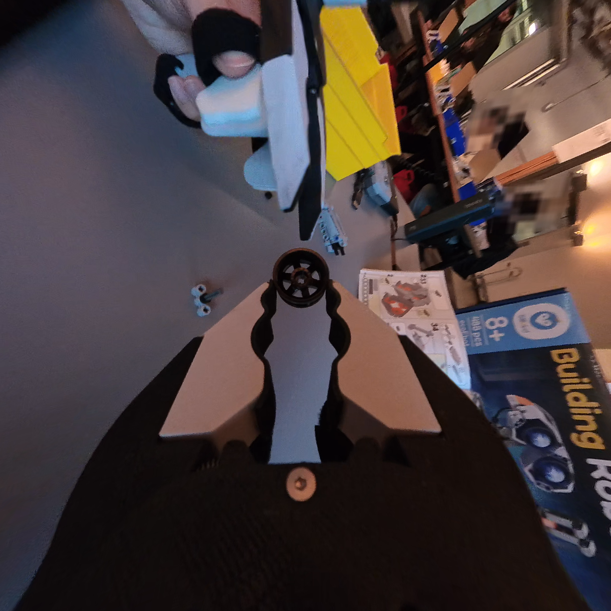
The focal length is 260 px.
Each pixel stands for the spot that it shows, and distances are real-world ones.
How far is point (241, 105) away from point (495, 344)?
13.32 inches

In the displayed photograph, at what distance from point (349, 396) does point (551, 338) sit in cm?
31.2

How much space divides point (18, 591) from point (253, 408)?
0.471 ft

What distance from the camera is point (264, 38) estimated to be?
11.5cm

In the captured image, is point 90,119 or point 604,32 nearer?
point 90,119

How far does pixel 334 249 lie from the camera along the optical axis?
1.137 ft

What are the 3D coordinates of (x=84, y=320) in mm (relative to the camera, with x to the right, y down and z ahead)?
(-123, 8, 143)

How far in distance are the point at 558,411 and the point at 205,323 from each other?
12.85 inches

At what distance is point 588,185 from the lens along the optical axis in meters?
4.655

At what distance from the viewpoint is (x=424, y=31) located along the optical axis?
10.269ft

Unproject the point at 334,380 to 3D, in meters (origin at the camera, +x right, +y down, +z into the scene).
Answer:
(0.009, 0.022, 0.077)

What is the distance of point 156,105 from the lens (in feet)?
0.678

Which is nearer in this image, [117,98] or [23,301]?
[23,301]

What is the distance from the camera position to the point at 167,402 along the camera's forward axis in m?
0.071

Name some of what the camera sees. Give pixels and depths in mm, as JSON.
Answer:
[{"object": "small black spoked wheel", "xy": [300, 277], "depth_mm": 149}, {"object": "grey table", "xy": [82, 231], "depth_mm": 151}]

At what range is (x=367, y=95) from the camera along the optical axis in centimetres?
43.6

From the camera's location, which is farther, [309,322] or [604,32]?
[604,32]

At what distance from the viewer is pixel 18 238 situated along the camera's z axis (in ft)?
0.427
